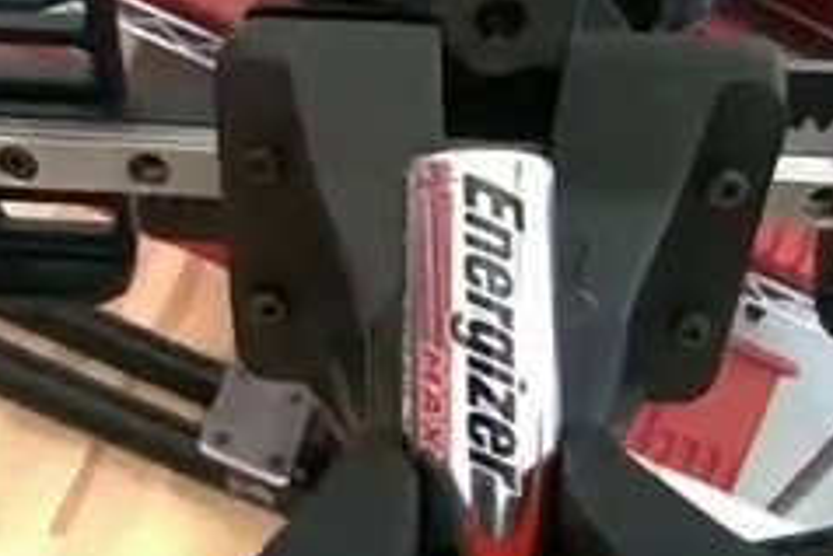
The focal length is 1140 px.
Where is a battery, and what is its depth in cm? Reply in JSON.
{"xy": [477, 407], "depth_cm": 9.6}
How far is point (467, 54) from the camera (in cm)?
17.5
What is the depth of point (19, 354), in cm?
62.4
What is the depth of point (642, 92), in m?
0.169
